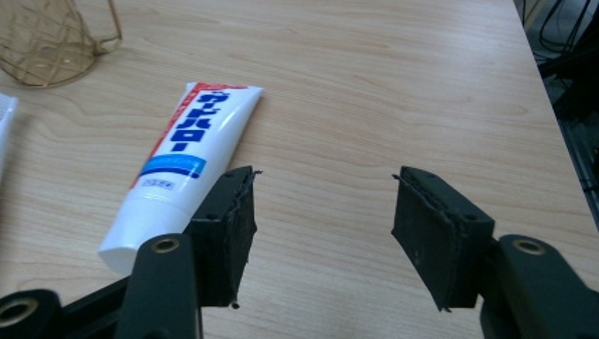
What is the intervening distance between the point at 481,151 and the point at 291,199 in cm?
14.0

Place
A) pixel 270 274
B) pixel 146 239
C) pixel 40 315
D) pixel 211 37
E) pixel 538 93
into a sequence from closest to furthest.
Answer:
pixel 40 315 → pixel 146 239 → pixel 270 274 → pixel 538 93 → pixel 211 37

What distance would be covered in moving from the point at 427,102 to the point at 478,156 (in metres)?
0.061

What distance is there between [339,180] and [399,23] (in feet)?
0.738

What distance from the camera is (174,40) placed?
0.981 ft

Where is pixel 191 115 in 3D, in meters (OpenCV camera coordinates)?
(-0.068, -0.034, 0.195)

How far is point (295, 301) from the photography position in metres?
0.152

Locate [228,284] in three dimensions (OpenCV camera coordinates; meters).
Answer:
(-0.017, 0.028, 0.074)

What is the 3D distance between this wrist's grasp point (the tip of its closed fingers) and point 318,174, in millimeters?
89

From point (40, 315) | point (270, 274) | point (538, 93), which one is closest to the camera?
point (40, 315)

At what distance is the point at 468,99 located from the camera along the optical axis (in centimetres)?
25.2

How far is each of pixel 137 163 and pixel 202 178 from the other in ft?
0.235

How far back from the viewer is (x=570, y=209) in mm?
188

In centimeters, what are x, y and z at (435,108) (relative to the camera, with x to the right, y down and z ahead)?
(11.0, -4.9, 24.5)

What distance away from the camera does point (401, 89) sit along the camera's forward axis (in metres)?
0.258

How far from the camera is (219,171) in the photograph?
0.177m

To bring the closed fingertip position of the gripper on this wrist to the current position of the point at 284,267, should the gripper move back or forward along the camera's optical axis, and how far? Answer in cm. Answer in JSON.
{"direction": "forward", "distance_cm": 5.0}

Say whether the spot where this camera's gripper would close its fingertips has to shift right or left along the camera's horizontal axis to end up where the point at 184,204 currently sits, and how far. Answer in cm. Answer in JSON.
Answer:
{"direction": "left", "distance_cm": 6.4}

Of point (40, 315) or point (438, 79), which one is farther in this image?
point (438, 79)

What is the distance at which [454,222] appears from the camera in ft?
0.231

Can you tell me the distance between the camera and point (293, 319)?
0.147 meters

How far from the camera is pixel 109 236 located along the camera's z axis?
0.137 meters

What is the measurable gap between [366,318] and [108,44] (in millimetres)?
311

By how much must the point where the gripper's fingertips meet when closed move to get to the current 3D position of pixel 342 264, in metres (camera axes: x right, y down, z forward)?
(0.015, 0.045, 0.052)

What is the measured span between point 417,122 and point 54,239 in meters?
0.247

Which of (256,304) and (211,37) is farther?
(211,37)

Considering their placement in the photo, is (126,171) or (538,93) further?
(538,93)
